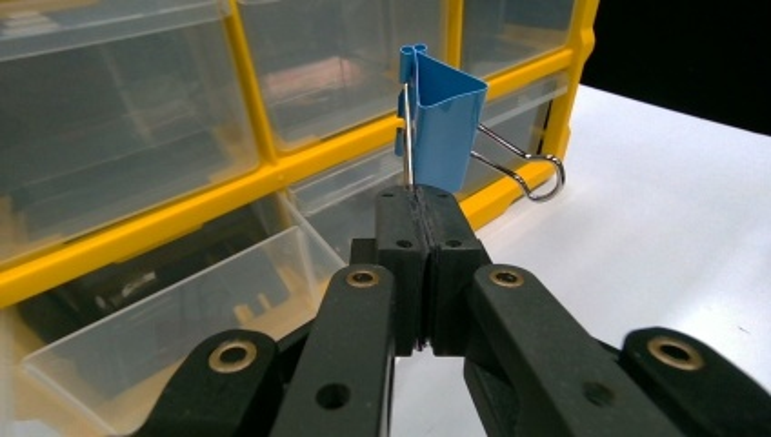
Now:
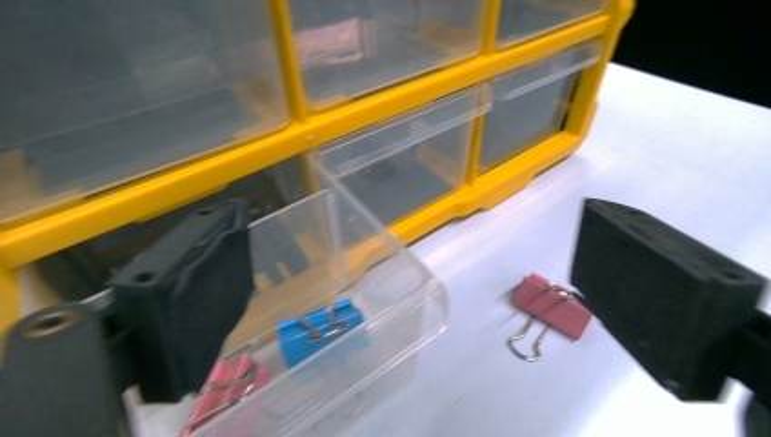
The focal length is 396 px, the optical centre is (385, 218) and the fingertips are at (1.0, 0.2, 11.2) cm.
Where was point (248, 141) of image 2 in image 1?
[222, 183]
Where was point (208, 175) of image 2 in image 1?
[182, 217]
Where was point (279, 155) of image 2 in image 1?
[250, 196]
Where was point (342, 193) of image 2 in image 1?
[310, 231]
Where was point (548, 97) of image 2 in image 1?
[523, 124]
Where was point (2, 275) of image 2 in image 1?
out of view
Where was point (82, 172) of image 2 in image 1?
[64, 217]
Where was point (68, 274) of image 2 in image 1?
[51, 311]
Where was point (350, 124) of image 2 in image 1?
[319, 164]
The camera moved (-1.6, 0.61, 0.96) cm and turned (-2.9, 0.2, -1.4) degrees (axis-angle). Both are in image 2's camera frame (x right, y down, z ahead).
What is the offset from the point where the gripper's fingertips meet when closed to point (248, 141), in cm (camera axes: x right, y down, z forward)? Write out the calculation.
Match in image 1: (222, 183)
Lens distortion: small
Corrected for the turn = (222, 183) rotated by (2.9, -0.2, 1.4) degrees = (221, 159)
Shift in x = 221 - 248 = -27 px
Pixels from centre = 221 - 385 = -164 px
Depth = (focal length · move right - pixels from centre · move ahead) / shift = (396 · (-1.6) - (-164) · 0.96) / (-27) = (-633.6 - (-157.44)) / (-27) = -476.16 / (-27) = 17.6 cm
Right of the camera = (x - centre x) · depth / focal length = (248 - 385) · 17.6 / 396 = -6.1 cm
Down from the camera = (y - centre y) · depth / focal length = (141 - 218) · 17.6 / 396 = -3.4 cm
From the fingertips = (right, down, depth) - fingertips = (-6.1, -3.4, 17.6) - (1.0, 0.2, 11.2) = (-7.1, -3.6, 6.4) cm
If I closed now, would that point be between the fingertips? no
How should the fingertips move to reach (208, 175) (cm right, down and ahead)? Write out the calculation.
Match in image 1: (182, 217)
Lens distortion: small
Corrected for the turn = (182, 217) rotated by (2.9, -0.2, 1.4) degrees = (180, 192)
Shift in x = 180 - 208 = -28 px
Pixels from centre = 180 - 385 = -205 px
Depth = (focal length · move right - pixels from centre · move ahead) / shift = (396 · (-1.6) - (-205) · 0.96) / (-28) = (-633.6 - (-196.8)) / (-28) = -436.8 / (-28) = 15.6 cm
Right of the camera = (x - centre x) · depth / focal length = (208 - 385) · 15.6 / 396 = -7.0 cm
Down from the camera = (y - centre y) · depth / focal length = (175 - 218) · 15.6 / 396 = -1.7 cm
From the fingertips = (right, down, depth) - fingertips = (-7.0, -1.7, 15.6) - (1.0, 0.2, 11.2) = (-8.0, -1.9, 4.4) cm
If I closed now, would that point be between the fingertips? no
